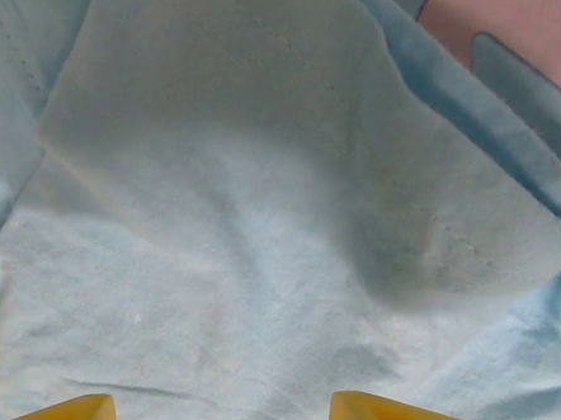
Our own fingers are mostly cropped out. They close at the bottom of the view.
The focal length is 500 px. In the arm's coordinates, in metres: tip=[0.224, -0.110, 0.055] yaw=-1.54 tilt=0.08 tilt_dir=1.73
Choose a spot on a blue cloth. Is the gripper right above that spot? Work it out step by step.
Blue cloth: pixel (210, 193)
Going straight down, the gripper lands at: (236, 284)
Offset right in the image ~ -0.006 m
Offset up in the image ~ 0.027 m
Image right, in the arm's axes = (cos(yaw), sin(yaw)) = (cos(-1.54), sin(-1.54)) = (0.031, -1.000)
Image up, in the arm's axes = (-sin(yaw), cos(yaw)) = (1.000, 0.031)
Move = offset right * image right + offset up * image up = -0.006 * (0.031, -1.000) + 0.027 * (1.000, 0.031) = (0.027, 0.007) m
New position = tip + move = (0.224, -0.110) + (0.027, 0.007) = (0.251, -0.103) m
Distance to move = sqrt(0.027**2 + 0.007**2) = 0.028 m
Lined up (within 0.02 m)? 0.028 >= 0.02, so no
